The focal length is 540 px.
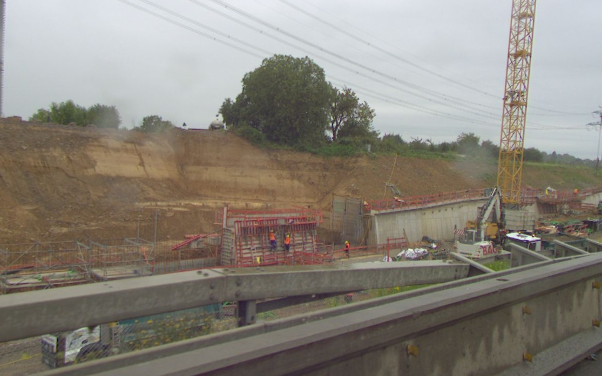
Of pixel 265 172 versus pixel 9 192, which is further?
pixel 265 172

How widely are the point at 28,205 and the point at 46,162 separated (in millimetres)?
8317

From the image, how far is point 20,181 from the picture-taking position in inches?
2059

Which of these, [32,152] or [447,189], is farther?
[447,189]

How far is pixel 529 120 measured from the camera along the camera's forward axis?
58889mm

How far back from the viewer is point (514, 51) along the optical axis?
5835 cm

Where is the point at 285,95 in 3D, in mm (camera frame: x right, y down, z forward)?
(-2385, -13160, 79307)

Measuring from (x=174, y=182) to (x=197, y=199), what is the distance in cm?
378

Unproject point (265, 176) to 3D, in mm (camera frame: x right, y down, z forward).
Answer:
(-5061, -1542, 74732)

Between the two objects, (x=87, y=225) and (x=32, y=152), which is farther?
(x=32, y=152)

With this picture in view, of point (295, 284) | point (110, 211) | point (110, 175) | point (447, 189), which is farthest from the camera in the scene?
point (447, 189)

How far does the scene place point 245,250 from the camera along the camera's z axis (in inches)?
1816

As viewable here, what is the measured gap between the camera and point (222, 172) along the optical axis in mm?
74042

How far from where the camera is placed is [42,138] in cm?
5954

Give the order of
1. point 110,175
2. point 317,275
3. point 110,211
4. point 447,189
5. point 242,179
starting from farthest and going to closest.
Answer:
1. point 447,189
2. point 242,179
3. point 110,175
4. point 110,211
5. point 317,275

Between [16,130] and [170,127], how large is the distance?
22045 millimetres

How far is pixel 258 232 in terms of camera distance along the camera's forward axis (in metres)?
47.3

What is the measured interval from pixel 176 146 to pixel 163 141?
281 cm

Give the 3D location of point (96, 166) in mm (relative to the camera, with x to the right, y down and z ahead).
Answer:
(-24084, -2367, 60794)

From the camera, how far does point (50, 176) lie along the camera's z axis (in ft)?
183

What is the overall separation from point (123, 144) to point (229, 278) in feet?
107

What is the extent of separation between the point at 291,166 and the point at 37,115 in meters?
37.4

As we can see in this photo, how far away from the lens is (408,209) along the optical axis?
6502 cm
